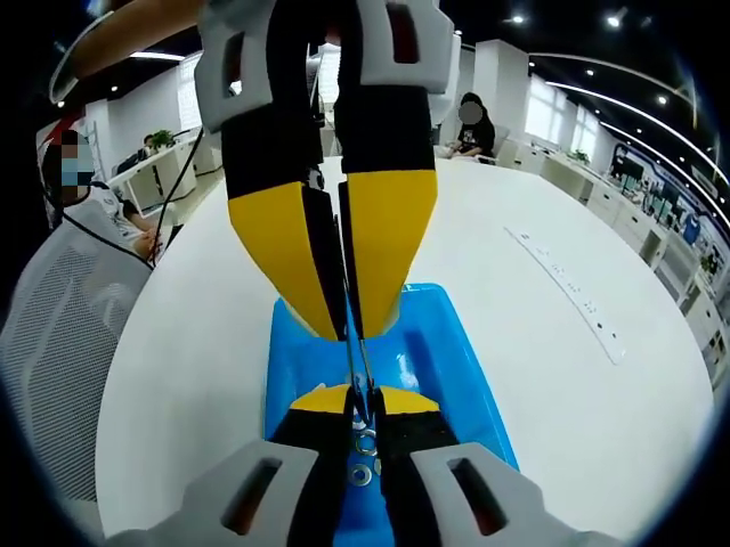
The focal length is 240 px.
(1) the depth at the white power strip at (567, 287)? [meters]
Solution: roughly 0.255 metres
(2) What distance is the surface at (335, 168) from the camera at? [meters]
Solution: roughly 0.562 metres
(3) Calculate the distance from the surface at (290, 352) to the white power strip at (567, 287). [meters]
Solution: roughly 0.354 metres
